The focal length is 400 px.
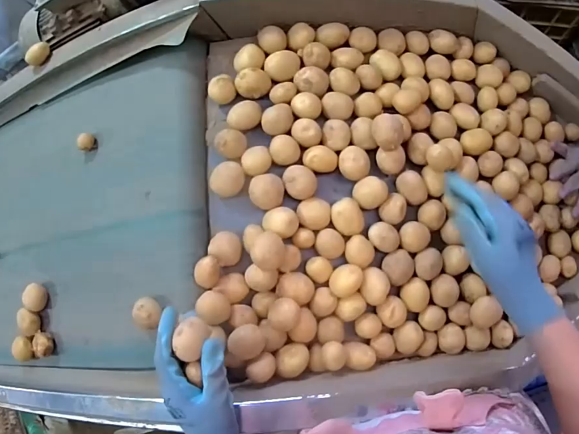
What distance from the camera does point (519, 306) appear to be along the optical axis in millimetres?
365

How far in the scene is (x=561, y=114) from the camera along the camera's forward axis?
0.58 meters

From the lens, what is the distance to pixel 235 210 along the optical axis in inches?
21.34

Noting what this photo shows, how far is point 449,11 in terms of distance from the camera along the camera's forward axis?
528 millimetres

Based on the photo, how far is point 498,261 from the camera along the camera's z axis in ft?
1.23

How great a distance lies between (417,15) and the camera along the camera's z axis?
543mm

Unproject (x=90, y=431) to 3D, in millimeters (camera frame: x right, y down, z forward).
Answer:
(-660, 623, 1025)

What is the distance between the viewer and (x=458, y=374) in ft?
1.55

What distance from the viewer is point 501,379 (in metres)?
0.46

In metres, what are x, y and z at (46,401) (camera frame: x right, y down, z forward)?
(-0.398, 0.258, 0.501)

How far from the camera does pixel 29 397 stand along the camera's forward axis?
20.24 inches

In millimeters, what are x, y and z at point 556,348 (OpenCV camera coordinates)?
(275, 128, 333)
